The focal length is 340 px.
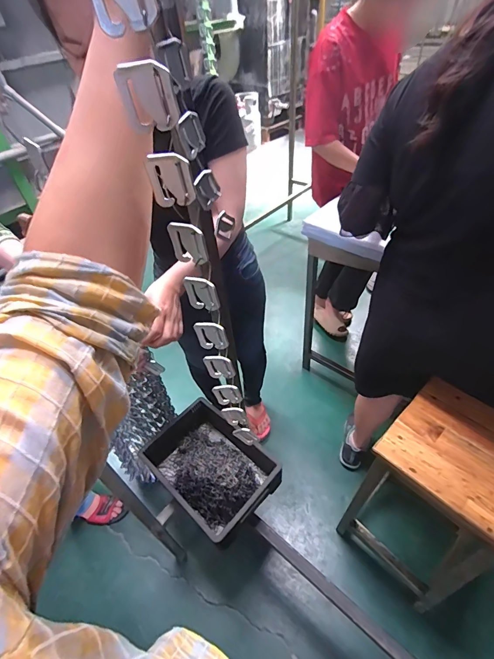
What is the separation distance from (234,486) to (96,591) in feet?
2.280

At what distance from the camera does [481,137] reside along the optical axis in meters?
0.486

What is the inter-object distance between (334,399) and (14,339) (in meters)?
1.506

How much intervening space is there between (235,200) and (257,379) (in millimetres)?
819

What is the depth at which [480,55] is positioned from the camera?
47.5 cm

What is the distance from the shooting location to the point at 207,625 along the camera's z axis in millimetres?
1025

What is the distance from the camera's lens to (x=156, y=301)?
59.6 centimetres

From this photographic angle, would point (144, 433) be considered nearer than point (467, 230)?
No

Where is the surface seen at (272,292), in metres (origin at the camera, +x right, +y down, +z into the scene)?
(0.156, -0.224, 2.023)

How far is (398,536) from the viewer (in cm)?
110.6

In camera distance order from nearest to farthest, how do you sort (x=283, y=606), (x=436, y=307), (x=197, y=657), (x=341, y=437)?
(x=197, y=657), (x=436, y=307), (x=283, y=606), (x=341, y=437)

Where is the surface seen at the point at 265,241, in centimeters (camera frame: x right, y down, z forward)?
(13.7, -64.8, 250.1)

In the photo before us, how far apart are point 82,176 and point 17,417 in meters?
0.179

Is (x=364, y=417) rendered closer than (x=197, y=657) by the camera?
No

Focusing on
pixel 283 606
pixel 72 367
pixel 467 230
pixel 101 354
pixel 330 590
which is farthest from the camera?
pixel 283 606

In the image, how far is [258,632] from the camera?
1.001 m

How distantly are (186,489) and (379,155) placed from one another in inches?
36.52

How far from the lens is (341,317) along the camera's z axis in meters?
1.822

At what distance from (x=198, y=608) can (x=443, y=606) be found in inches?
28.75

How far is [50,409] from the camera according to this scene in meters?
0.187

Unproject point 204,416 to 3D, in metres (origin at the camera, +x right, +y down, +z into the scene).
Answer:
(-0.143, 0.293, 1.136)

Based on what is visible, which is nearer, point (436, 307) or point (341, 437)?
point (436, 307)

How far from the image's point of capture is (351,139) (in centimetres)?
124.4
